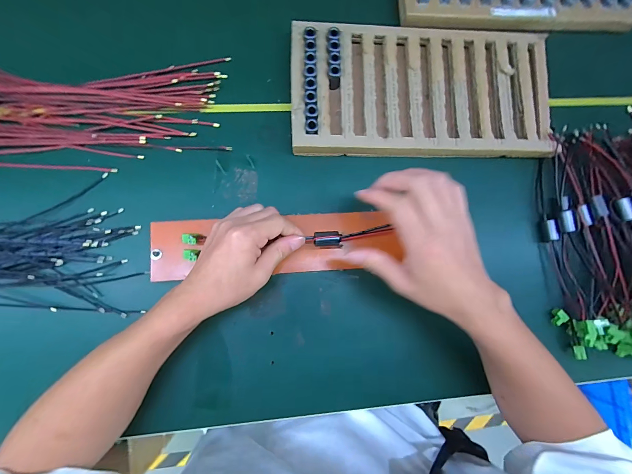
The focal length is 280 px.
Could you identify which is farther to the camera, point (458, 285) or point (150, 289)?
point (150, 289)

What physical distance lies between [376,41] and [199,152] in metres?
0.283

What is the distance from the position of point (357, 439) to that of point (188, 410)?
0.639 ft

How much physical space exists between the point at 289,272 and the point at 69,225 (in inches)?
10.61

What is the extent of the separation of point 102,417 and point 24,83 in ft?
1.292

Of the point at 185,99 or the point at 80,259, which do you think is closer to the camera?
the point at 80,259

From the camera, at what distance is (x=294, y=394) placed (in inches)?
13.40

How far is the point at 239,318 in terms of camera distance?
0.345 m

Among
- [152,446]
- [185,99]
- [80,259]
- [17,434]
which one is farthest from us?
[152,446]

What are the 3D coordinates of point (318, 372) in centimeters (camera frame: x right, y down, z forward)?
(0.2, 16.8, 34.7)

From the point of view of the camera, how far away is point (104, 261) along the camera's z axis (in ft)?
1.108

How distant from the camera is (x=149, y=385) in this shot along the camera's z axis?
1.000 feet

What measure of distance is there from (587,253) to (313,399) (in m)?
0.406

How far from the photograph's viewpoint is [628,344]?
36.2 centimetres

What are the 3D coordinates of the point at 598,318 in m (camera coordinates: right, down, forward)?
(0.363, 0.105, 0.360)

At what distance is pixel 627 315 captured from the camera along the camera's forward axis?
35.9 cm

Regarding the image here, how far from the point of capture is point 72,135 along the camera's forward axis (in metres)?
0.356

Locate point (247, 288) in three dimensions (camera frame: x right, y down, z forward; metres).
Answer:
(-0.070, 0.052, 0.287)

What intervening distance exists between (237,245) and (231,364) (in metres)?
0.162

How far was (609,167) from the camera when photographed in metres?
0.376

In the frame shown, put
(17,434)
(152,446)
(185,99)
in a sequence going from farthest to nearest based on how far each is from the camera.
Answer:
(152,446) > (185,99) > (17,434)

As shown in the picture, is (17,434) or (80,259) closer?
(17,434)

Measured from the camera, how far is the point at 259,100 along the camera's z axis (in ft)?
1.267
